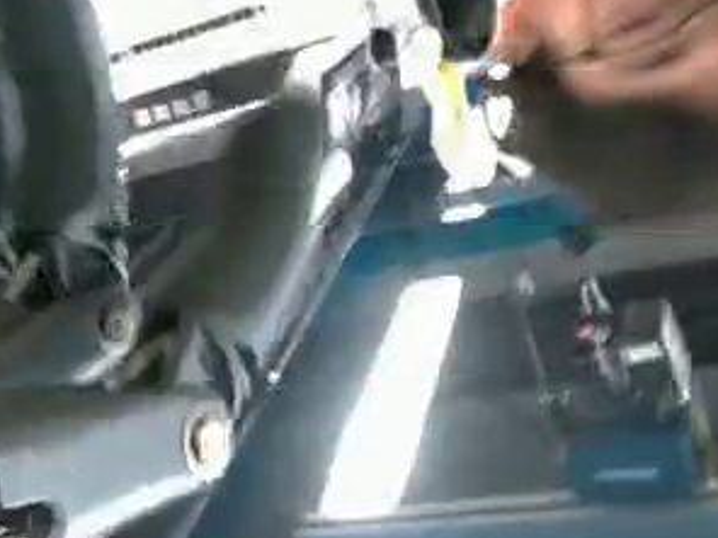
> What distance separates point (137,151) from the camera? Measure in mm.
approximately 8281 millimeters
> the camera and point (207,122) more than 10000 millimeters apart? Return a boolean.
false
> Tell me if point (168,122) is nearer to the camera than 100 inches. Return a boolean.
false
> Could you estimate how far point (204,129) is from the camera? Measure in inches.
approximately 320.1 inches
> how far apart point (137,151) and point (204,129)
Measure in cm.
approximately 61.4 centimeters
